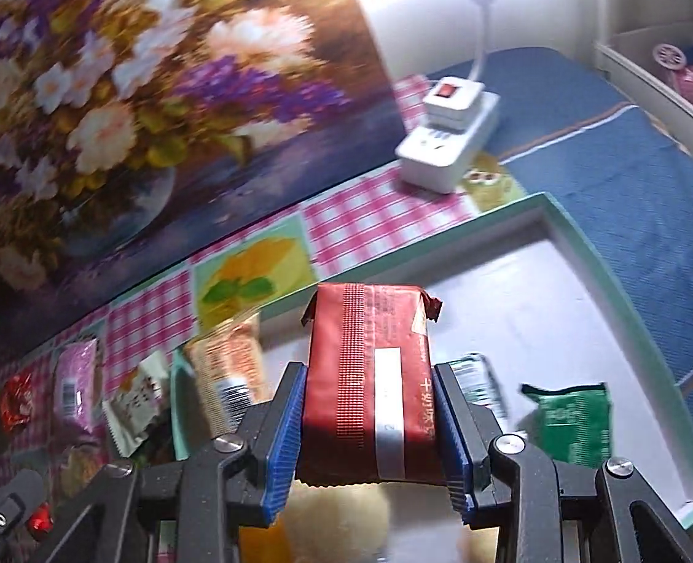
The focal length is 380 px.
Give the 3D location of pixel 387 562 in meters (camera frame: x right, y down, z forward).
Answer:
(0.021, 0.160, 0.170)

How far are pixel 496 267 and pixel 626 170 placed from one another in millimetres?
155

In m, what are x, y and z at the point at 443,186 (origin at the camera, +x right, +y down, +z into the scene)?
(0.076, -0.074, 0.281)

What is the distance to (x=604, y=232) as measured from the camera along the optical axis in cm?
22.6

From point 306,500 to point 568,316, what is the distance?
0.611 ft

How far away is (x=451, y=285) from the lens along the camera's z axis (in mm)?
246

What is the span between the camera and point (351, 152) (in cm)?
31.4

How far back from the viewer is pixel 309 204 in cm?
33.0

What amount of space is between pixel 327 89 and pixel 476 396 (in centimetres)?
24.8

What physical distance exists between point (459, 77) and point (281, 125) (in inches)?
8.68

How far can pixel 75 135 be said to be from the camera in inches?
9.80

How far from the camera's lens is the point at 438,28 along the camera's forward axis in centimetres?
34.7

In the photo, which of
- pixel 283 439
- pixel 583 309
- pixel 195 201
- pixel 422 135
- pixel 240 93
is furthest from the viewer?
pixel 195 201

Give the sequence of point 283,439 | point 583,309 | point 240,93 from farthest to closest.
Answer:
point 240,93 → point 583,309 → point 283,439

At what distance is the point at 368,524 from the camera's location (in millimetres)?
162

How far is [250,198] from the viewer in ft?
1.06

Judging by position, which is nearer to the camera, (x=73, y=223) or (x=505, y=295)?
(x=505, y=295)

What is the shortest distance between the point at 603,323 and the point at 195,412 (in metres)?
0.27

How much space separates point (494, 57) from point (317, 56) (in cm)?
24.9

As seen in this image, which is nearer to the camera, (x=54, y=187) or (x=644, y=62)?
(x=54, y=187)

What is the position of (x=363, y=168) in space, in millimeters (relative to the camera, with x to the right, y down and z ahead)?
(15, -100, 325)

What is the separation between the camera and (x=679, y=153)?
22.9 cm

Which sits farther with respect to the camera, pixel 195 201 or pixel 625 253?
pixel 195 201
